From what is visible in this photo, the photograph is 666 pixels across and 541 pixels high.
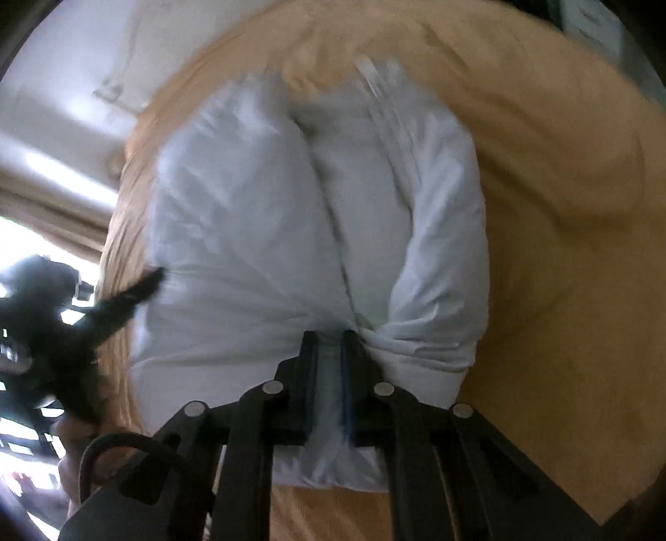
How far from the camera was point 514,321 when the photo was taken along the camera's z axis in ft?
0.415

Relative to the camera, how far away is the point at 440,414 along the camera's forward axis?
2.61 inches

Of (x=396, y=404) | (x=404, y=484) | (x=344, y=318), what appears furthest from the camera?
(x=344, y=318)

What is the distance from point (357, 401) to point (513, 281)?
13.0 cm

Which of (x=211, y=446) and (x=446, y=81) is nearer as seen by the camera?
(x=211, y=446)

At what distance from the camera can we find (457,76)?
0.210 meters

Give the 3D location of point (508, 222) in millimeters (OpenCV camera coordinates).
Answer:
(127, -36, 143)

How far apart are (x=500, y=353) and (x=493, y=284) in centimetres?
4.5

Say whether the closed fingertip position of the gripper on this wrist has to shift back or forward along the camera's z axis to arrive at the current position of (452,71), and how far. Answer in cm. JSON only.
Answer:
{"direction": "forward", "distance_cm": 8.6}

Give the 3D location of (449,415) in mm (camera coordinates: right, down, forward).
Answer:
(39, 44, 65)

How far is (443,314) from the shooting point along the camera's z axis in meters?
0.095

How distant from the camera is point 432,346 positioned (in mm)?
97

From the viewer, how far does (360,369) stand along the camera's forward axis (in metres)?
0.087

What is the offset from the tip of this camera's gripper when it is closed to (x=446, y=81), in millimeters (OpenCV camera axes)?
(143, -268, 87)

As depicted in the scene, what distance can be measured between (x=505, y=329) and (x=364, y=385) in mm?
110

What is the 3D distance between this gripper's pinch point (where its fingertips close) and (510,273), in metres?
0.124

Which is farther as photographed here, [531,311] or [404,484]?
[531,311]

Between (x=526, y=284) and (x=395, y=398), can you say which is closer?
(x=395, y=398)

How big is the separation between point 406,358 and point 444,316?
0.023 m

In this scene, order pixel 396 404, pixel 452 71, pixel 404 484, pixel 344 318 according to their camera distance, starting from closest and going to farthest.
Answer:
1. pixel 404 484
2. pixel 396 404
3. pixel 344 318
4. pixel 452 71

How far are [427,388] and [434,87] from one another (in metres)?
0.309

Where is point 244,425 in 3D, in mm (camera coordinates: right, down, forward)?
(-23, 42, 60)

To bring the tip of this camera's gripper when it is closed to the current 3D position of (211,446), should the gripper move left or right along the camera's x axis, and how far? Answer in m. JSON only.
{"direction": "left", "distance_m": 0.036}

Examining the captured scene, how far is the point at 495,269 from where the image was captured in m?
0.140

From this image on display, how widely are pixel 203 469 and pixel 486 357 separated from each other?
15.6 cm

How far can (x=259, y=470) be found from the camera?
0.046m

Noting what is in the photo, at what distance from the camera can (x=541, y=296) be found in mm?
119
